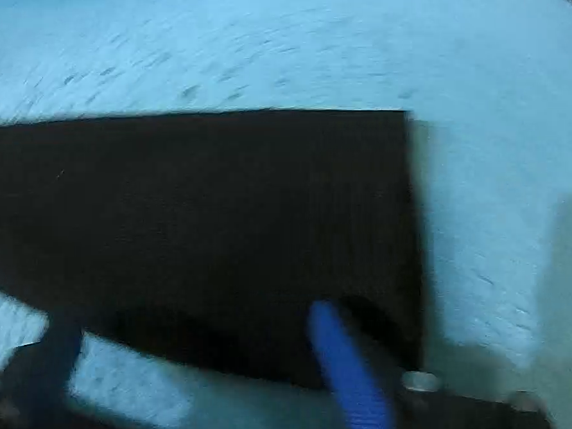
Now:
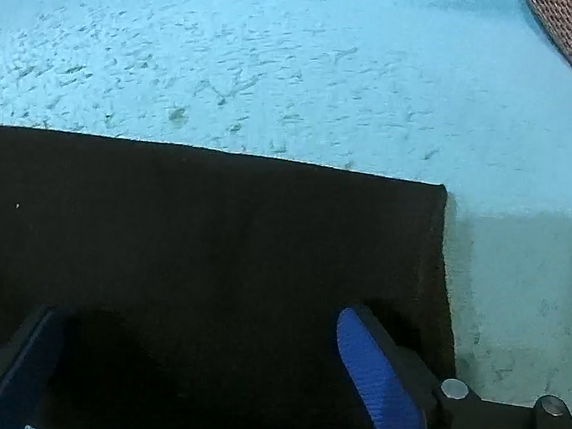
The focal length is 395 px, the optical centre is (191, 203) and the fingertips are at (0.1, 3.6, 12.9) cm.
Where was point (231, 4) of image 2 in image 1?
out of view
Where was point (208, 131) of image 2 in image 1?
[213, 101]
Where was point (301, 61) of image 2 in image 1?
[299, 35]
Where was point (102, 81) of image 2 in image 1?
[130, 76]
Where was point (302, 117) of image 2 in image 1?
[293, 82]
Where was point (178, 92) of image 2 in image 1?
[191, 75]
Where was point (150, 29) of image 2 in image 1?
[172, 30]
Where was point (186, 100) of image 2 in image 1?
[197, 80]
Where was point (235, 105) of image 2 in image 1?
[237, 78]
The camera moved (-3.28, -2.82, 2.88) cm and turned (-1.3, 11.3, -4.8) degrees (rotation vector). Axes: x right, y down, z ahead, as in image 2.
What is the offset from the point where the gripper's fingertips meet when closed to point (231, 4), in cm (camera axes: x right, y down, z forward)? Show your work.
Same point in image 1: out of view, so can't triangulate
Depth ≈ 27.8 cm
Right of the camera ≈ 3.1 cm
Down from the camera ≈ -15.4 cm
Offset = (right, down, depth) - fingertips = (3.1, -15.4, 27.8) - (0.1, 3.6, 12.9) = (3.0, -19.0, 14.9) cm
Between the fingers? no
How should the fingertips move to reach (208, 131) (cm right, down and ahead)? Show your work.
Same point in image 1: (213, 101)
Lens distortion: small
Corrected for the turn = (213, 101) rotated by (1.3, -11.3, 4.8) degrees = (144, 90)
Parallax in x = 144 - 208 = -64 px
Pixels from centre = 144 - 191 = -47 px
Depth = (focal length × move right - pixels from centre × move ahead) / parallax = (395 × (-3.28) - (-47) × 2.88) / (-64) = (-1295.6 - (-135.36)) / (-64) = -1160.24 / (-64) = 18.1 cm
Right of the camera = (x - centre x) × depth / focal length = (208 - 191) × 18.1 / 395 = 0.8 cm
Down from the camera = (y - centre y) × depth / focal length = (131 - 203) × 18.1 / 395 = -3.3 cm
Offset = (right, down, depth) - fingertips = (0.8, -3.3, 18.1) - (0.1, 3.6, 12.9) = (0.7, -6.9, 5.2) cm
Between the fingers? no
